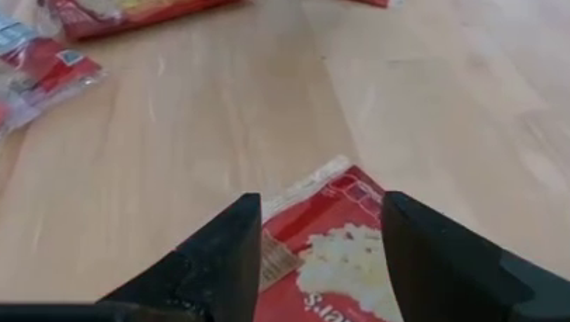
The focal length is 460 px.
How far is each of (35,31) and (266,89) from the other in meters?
0.162

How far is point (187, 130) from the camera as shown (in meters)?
0.257

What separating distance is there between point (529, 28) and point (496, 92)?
0.109 meters

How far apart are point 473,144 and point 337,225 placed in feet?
0.356

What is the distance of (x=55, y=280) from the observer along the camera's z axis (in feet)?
0.617

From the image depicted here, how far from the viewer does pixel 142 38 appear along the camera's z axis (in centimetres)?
32.1

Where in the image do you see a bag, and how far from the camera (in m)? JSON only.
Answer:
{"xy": [337, 263], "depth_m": 0.194}

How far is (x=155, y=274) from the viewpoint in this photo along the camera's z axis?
0.067 meters

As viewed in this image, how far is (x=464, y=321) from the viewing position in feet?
0.232

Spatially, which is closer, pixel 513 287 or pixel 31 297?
pixel 513 287

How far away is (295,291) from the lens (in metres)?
0.182

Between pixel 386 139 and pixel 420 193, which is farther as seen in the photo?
pixel 386 139

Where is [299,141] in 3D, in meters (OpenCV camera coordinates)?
(0.008, -0.011, 0.256)

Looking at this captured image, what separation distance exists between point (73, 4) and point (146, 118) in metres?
0.132

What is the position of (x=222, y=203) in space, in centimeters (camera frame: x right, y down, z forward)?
(-3.0, 2.0, 22.2)

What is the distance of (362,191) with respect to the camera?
0.737ft

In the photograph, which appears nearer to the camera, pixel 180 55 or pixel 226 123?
pixel 226 123

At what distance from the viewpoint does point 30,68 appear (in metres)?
0.270
